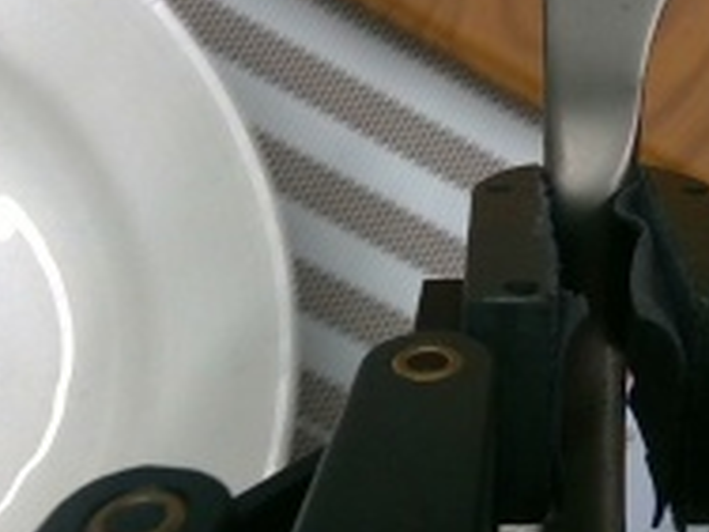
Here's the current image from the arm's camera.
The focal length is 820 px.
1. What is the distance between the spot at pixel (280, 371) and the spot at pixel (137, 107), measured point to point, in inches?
2.4in.
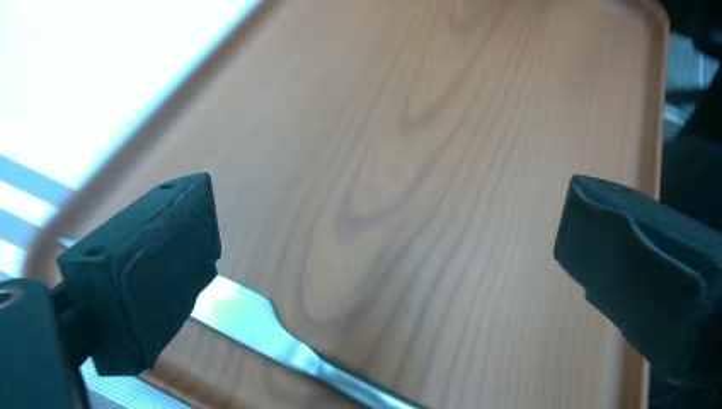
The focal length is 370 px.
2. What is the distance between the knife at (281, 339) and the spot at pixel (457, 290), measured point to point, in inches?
3.4in.
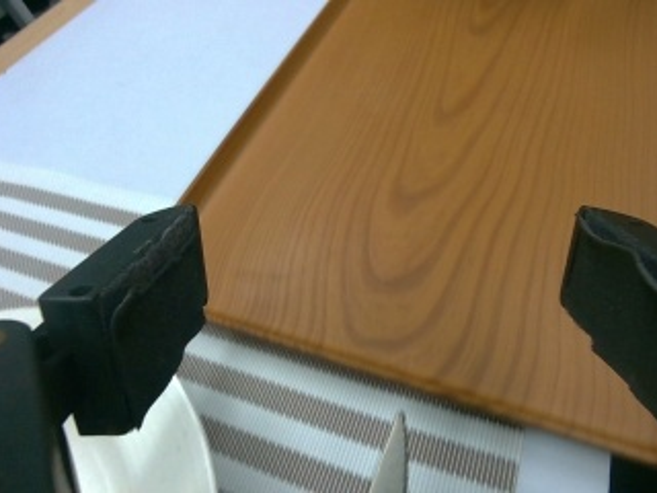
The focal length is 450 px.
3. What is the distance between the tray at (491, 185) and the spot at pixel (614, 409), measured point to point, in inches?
4.8in.
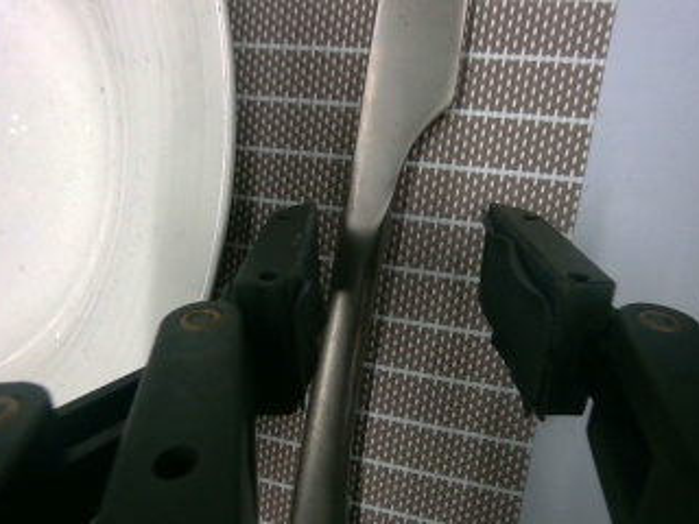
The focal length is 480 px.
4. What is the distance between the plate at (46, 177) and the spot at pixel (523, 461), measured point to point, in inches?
5.7in.
